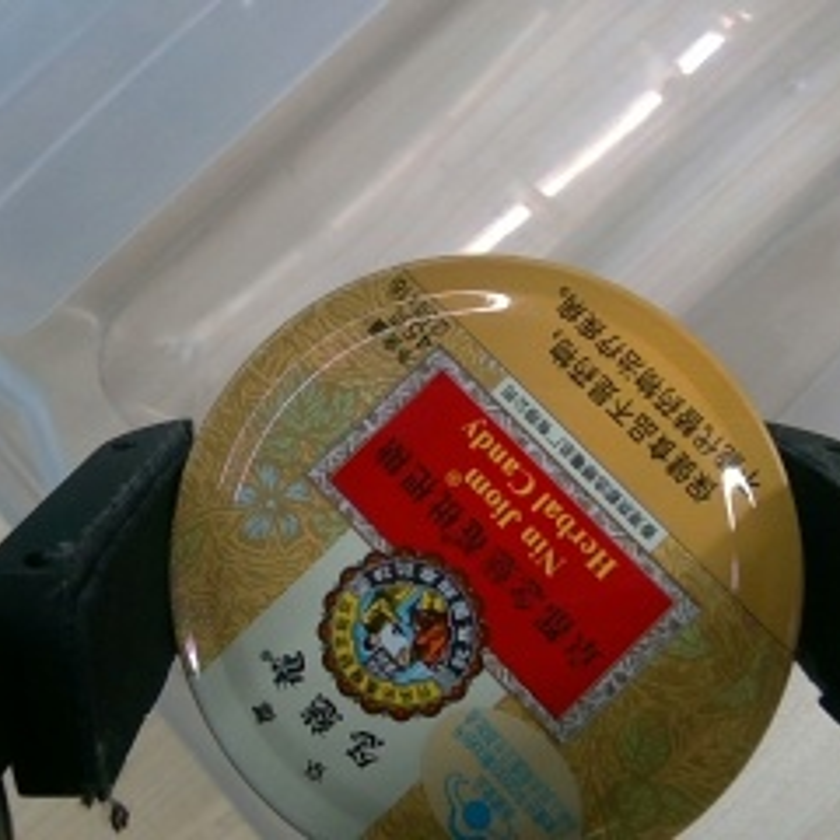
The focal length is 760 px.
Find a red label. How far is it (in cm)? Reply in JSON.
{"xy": [449, 491], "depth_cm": 8.0}
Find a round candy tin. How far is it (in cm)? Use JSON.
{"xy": [488, 561], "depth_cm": 7.9}
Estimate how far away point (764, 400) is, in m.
0.230
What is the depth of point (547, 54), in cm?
25.7
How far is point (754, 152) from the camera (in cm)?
24.4
